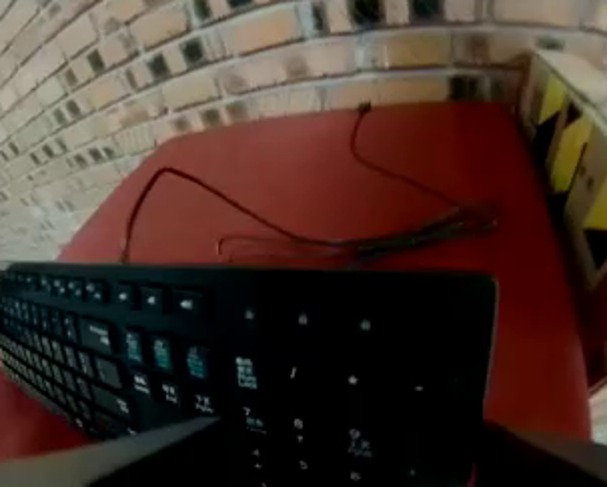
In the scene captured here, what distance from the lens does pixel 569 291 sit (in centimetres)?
15.6

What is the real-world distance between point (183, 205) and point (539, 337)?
385 millimetres

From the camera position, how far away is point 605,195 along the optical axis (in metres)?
0.15

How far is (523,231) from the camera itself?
198 millimetres

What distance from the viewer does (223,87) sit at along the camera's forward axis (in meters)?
0.49

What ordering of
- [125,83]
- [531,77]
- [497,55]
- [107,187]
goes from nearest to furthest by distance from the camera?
1. [531,77]
2. [497,55]
3. [125,83]
4. [107,187]

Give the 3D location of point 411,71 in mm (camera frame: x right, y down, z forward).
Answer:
(146, -251, 390)

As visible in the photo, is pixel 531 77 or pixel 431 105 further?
pixel 431 105

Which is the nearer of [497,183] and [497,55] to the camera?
[497,183]

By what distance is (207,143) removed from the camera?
505 mm

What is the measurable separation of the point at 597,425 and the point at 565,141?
1.018ft

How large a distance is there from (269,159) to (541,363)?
359 millimetres

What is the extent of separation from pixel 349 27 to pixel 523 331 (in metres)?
0.42

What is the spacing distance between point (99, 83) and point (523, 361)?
2.532ft

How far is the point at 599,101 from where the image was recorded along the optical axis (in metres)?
0.18

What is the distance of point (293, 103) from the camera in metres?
0.48

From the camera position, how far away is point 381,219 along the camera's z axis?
0.25 meters

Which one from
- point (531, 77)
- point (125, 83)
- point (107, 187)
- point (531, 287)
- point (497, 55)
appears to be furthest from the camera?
point (107, 187)

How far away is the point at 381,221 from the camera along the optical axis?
250 mm

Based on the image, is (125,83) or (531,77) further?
(125,83)

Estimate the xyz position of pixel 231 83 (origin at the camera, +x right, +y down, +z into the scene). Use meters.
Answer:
(-0.124, -0.266, 0.485)

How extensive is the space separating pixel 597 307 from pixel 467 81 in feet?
1.17

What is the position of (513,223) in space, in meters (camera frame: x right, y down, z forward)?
(0.166, -0.019, 0.206)
